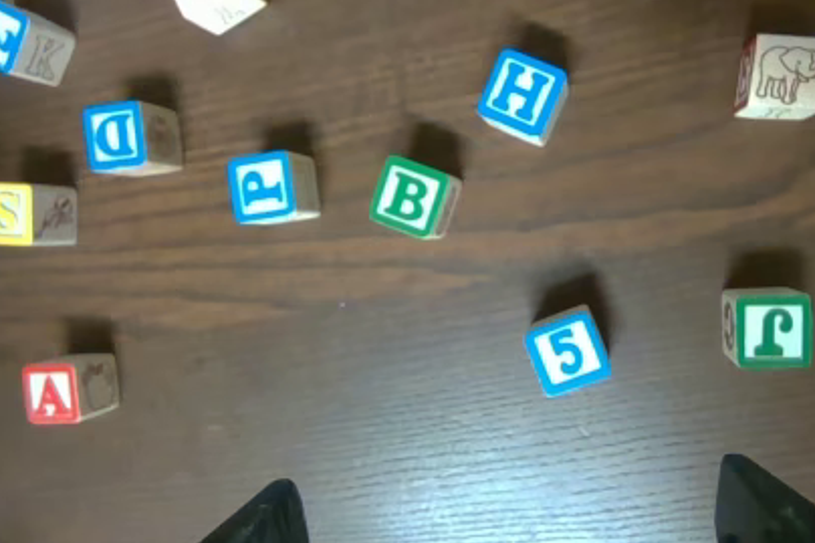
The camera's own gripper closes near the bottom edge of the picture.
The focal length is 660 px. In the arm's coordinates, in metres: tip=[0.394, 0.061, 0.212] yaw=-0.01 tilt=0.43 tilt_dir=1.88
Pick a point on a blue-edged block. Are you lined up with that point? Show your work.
Blue-edged block: at (563, 338)
Spot straight below the gripper: (557, 354)
Error right in the image ≈ 0.003 m
Error up in the image ≈ 0.007 m
Image right, in the arm's axes = (cos(yaw), sin(yaw)) = (cos(-0.01), sin(-0.01)) = (1.000, -0.010)
Image up, in the arm's axes = (-sin(yaw), cos(yaw)) = (0.010, 1.000)
Move = error right × image right + error up × image up = 0.003 × (1.000, -0.010) + 0.007 × (0.010, 1.000) = (0.003, 0.007) m
New position = tip + move = (0.394, 0.061) + (0.003, 0.007) = (0.397, 0.068) m
Distance to move = √(0.003² + 0.007²) = 0.008 m
Lined up (within 0.02 m)? 0.008 < 0.02, so yes
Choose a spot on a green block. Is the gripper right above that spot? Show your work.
Green block: at (765, 313)
Spot straight below the gripper: (557, 354)
Error right in the image ≈ 0.086 m
Error up in the image ≈ 0.019 m
Image right, in the arm's axes = (cos(yaw), sin(yaw)) = (cos(-0.01), sin(-0.01)) = (1.000, -0.010)
Image up, in the arm's axes = (-sin(yaw), cos(yaw)) = (0.010, 1.000)
Move = error right × image right + error up × image up = 0.086 × (1.000, -0.010) + 0.019 × (0.010, 1.000) = (0.086, 0.018) m
New position = tip + move = (0.394, 0.061) + (0.086, 0.018) = (0.480, 0.079) m
Distance to move = √(0.086² + 0.018²) = 0.088 m
Lined up (within 0.02 m)? 0.088 ≥ 0.02, so no
